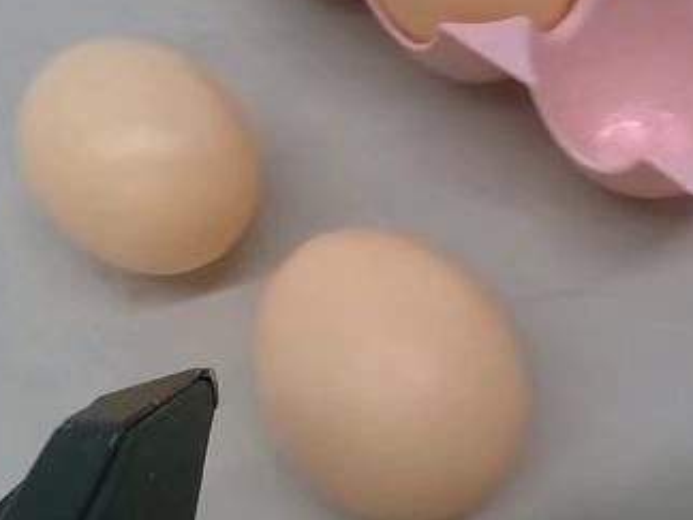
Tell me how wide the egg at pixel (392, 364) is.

Approximately 49 mm

